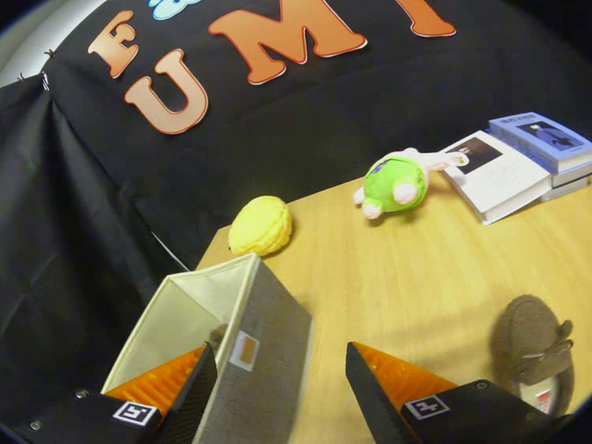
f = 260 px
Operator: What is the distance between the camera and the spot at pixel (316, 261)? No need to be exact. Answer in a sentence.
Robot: Looking through the camera, the spot at pixel (316, 261) is about 0.50 m away.
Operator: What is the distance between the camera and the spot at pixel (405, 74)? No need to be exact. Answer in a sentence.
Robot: Looking through the camera, the spot at pixel (405, 74) is about 0.55 m away.
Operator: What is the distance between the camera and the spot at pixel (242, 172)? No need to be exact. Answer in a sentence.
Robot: Looking through the camera, the spot at pixel (242, 172) is about 0.82 m away.
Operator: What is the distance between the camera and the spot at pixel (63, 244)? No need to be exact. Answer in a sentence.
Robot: Looking through the camera, the spot at pixel (63, 244) is about 0.60 m away.
